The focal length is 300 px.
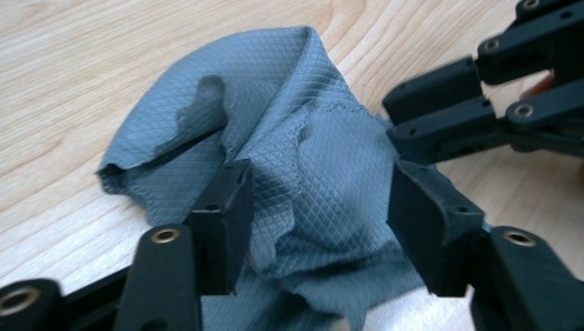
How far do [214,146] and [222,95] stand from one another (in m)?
0.021

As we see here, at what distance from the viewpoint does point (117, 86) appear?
0.151 m

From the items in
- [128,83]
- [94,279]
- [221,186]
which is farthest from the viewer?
[128,83]

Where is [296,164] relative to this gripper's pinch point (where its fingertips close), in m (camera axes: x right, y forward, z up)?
(-0.008, -0.020, 0.008)

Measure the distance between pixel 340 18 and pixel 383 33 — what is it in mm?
31

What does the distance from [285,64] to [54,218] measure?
0.365 ft

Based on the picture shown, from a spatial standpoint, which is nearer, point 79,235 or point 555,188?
point 79,235

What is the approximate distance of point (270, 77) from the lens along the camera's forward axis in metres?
0.125

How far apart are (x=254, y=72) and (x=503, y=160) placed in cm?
14.0

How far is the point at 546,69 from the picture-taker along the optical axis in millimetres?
123

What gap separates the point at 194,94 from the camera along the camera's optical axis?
0.117m

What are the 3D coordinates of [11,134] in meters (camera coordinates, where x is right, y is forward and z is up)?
(-0.123, 0.131, 0.014)

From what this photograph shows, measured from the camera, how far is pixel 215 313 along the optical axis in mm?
97

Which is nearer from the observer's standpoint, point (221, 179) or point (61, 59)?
point (221, 179)

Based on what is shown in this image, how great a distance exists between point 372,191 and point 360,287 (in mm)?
37

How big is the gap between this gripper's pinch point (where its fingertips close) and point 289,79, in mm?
43

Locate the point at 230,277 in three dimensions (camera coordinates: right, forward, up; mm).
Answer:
(-15, 72, -27)

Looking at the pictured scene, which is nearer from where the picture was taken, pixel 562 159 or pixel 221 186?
pixel 221 186

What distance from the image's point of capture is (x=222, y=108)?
11.9 cm

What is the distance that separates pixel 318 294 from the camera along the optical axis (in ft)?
0.311

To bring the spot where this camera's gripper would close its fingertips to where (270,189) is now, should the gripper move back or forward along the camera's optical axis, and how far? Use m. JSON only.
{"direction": "back", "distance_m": 0.023}

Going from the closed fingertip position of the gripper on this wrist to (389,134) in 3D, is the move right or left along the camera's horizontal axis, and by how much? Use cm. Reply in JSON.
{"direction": "right", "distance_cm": 3.2}

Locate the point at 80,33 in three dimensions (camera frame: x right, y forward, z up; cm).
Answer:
(-11.8, 16.6, 7.4)

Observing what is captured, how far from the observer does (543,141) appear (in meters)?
0.101

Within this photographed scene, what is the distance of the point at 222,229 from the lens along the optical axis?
2.64 inches

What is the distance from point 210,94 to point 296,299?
0.084 metres

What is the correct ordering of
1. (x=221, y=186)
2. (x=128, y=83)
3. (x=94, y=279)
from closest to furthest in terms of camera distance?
(x=221, y=186)
(x=94, y=279)
(x=128, y=83)
